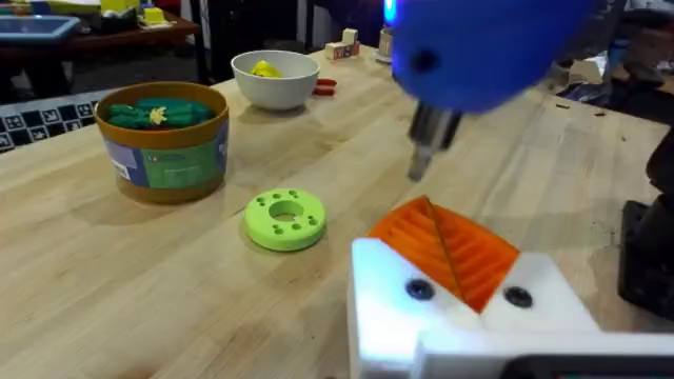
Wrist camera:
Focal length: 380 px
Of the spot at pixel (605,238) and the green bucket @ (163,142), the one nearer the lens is the green bucket @ (163,142).
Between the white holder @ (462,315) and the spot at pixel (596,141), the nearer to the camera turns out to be the white holder @ (462,315).
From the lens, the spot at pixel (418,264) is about 128 millimeters away.
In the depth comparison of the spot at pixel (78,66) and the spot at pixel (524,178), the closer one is the spot at pixel (524,178).
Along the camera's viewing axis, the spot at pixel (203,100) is 484 millimeters out.
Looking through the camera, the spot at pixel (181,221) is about 421 millimeters away.
